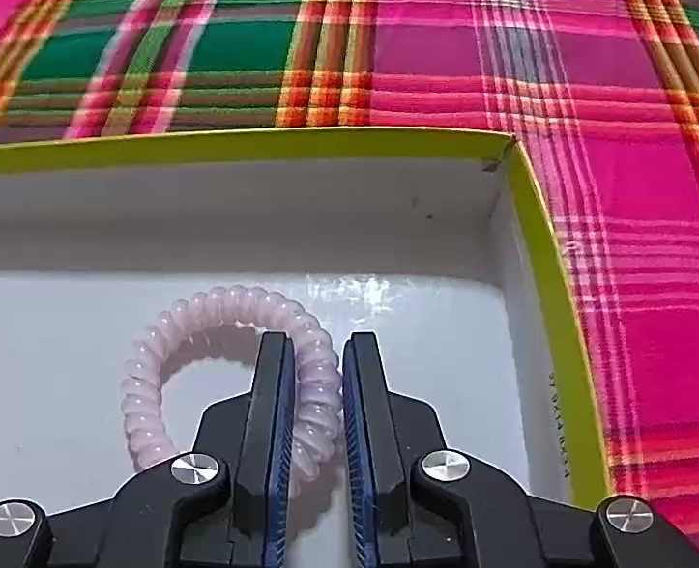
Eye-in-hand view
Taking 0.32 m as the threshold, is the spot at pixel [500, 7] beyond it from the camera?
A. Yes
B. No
B

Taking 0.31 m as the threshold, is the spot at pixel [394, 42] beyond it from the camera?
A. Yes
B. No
B

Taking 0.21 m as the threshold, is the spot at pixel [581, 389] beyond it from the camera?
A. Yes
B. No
B

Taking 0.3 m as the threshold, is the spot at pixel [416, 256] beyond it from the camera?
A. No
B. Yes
A

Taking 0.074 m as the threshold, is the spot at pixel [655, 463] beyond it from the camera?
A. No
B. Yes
B

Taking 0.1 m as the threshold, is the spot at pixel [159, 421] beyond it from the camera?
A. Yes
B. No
A

